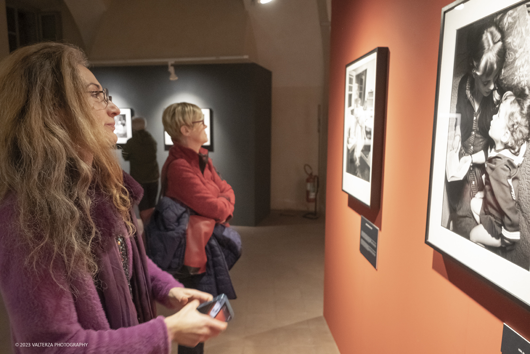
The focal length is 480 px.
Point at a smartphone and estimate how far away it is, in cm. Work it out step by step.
Location: (217, 308)
Edges: (198, 305), (233, 311)
Apparent size = √((233 − 198)² + (311 − 305)²) = 36 px
Physical size ≈ 10.0 cm
Distance from the camera = focal length × physical size / apparent size = 480 × 10.0 / 36 = 133.3 cm
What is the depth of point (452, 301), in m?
1.31
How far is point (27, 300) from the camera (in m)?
1.07
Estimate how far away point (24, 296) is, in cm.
107.4
